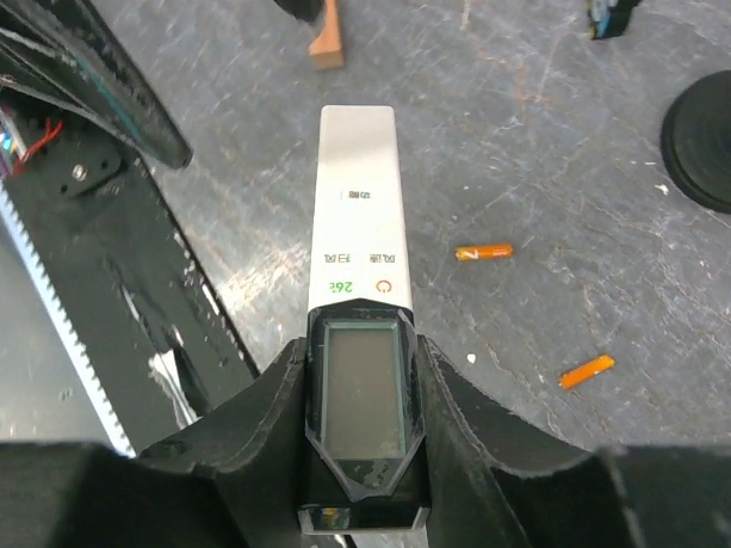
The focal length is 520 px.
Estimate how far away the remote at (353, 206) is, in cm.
16.1
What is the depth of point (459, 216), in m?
0.416
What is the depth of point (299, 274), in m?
0.420
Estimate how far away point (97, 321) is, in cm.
42.4
